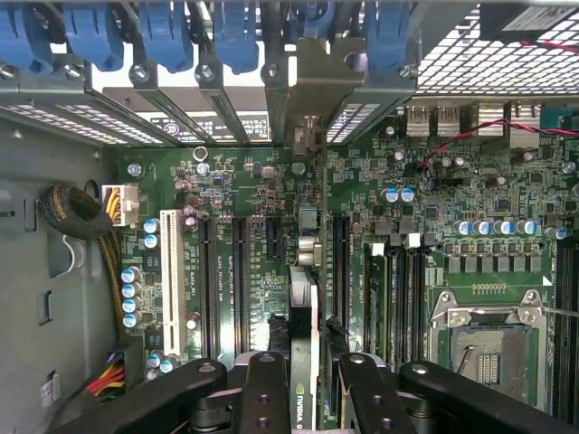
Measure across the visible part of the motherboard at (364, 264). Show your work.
Actual span ≈ 27.7 cm
Endpoints: (123, 253), (563, 274)
Span in pixels = sqrt((563 - 123)^2 + (274 - 253)^2) = 441 px
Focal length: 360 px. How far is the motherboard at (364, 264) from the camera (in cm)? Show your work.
Distance = focal length * actual span / span in pixels = 360 * 27.7 / 441 = 22.6 cm
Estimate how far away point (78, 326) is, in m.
0.186
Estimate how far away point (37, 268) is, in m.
0.156
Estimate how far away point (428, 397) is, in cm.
9.3
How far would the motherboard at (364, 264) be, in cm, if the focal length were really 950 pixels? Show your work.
Distance = focal length * actual span / span in pixels = 950 * 27.7 / 441 = 59.7 cm
